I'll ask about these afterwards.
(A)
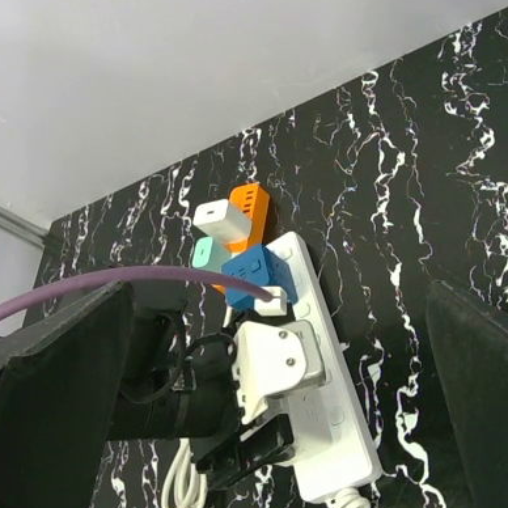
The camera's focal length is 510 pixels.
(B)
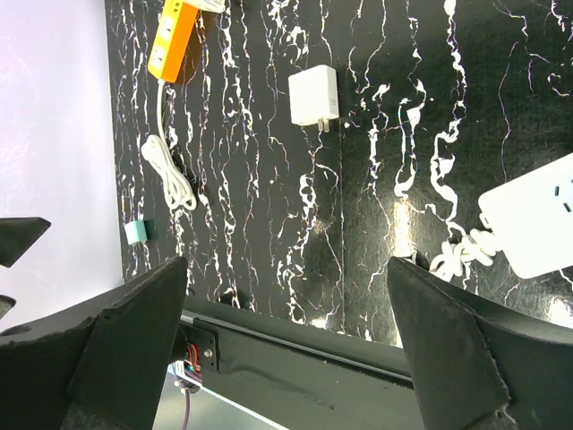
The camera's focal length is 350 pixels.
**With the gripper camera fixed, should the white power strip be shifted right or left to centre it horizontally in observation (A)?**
left

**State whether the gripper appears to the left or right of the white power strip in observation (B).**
left

